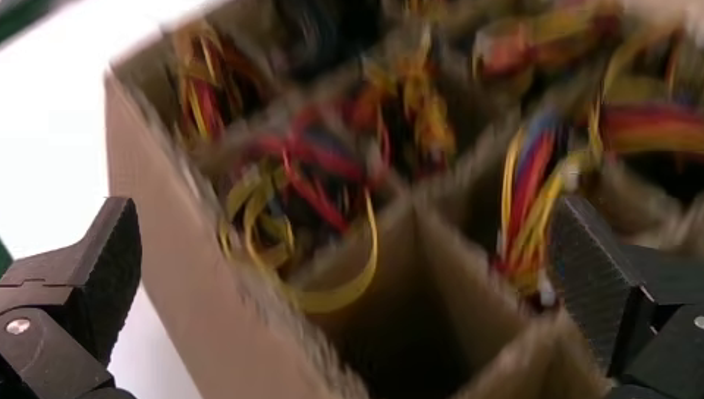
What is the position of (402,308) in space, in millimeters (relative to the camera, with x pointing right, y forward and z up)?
(29, 378, -63)

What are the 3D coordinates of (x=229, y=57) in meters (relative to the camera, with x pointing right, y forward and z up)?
(-0.077, 0.395, 0.089)

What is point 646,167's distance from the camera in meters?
0.373

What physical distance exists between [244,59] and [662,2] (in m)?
0.246

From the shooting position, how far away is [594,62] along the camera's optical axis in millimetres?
364

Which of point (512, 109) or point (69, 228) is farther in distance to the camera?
point (69, 228)

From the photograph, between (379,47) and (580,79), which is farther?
(379,47)

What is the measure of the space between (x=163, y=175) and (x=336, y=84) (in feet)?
0.367

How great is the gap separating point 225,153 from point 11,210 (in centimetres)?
47.6

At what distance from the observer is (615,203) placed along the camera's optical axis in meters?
0.337

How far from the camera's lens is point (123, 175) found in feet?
1.395

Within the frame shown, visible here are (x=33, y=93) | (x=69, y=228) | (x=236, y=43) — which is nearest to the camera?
(x=236, y=43)

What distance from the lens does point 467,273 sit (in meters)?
0.313

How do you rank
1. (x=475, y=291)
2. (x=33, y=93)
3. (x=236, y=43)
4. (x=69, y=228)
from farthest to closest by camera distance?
(x=33, y=93) → (x=69, y=228) → (x=236, y=43) → (x=475, y=291)

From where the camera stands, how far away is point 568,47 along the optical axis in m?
0.354

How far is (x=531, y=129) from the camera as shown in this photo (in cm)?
30.7

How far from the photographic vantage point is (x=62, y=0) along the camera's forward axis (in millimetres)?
2137

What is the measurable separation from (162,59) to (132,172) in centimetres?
7.7

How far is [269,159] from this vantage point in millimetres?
340

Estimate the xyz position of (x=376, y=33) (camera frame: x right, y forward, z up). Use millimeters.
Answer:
(16, 433, 113)

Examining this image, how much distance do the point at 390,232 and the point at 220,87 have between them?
0.425ft

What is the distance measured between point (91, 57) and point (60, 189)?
0.228m
